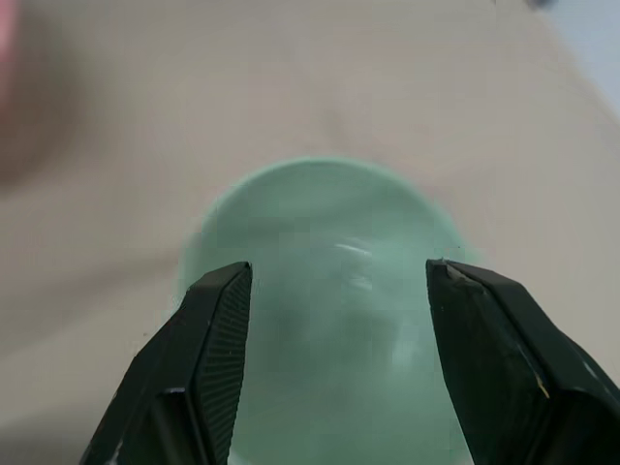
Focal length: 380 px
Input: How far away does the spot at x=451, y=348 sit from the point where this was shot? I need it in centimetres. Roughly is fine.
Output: approximately 8 centimetres
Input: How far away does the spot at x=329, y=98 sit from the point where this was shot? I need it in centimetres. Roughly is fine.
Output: approximately 26 centimetres
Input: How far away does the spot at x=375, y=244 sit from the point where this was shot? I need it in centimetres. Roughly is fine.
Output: approximately 18 centimetres
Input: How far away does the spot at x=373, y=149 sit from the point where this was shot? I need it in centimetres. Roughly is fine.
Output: approximately 25 centimetres
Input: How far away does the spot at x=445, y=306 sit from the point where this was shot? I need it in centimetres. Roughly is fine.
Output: approximately 9 centimetres
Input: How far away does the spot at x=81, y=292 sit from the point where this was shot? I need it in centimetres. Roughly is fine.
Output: approximately 15 centimetres
